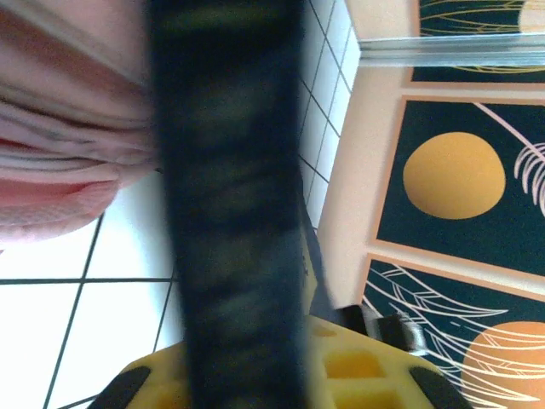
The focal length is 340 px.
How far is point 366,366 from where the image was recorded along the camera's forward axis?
0.072 m

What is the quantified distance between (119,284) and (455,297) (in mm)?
593

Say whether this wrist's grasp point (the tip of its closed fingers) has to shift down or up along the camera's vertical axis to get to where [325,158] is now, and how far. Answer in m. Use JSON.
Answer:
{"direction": "up", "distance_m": 0.129}

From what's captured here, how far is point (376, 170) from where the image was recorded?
0.723 metres

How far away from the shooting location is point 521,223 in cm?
60.6

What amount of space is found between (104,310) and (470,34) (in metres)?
0.773

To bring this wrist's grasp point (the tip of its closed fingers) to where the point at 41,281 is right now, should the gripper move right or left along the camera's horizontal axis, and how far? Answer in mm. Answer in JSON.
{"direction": "left", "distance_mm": 156}

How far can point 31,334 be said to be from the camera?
225 mm

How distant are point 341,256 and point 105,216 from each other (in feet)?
1.802

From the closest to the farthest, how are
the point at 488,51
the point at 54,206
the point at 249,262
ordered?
the point at 249,262 → the point at 54,206 → the point at 488,51

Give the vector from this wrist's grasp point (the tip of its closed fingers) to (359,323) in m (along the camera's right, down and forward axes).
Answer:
(0.055, 0.040, 0.120)

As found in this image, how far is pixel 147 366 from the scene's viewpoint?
0.063 meters

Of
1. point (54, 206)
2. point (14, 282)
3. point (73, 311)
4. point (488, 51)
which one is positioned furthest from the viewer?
point (488, 51)

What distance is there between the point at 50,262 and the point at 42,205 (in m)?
0.076

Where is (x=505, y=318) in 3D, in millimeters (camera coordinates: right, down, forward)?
(415, 198, 590)

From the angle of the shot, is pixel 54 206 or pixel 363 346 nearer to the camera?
pixel 363 346

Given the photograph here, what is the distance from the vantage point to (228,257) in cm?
6.0

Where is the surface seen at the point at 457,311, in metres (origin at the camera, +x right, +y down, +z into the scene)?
(0.347, 0.195, 0.620)

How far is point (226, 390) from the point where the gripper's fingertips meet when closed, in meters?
0.039

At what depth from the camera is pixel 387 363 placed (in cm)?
6.7

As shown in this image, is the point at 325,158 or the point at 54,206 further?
the point at 325,158

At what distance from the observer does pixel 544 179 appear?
605 millimetres

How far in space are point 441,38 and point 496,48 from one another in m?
0.102

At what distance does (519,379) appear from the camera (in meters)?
0.568

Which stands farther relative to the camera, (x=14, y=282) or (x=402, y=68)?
(x=402, y=68)

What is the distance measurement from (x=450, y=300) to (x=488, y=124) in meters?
0.349

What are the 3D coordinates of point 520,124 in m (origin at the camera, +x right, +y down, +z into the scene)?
(0.475, -0.155, 0.634)
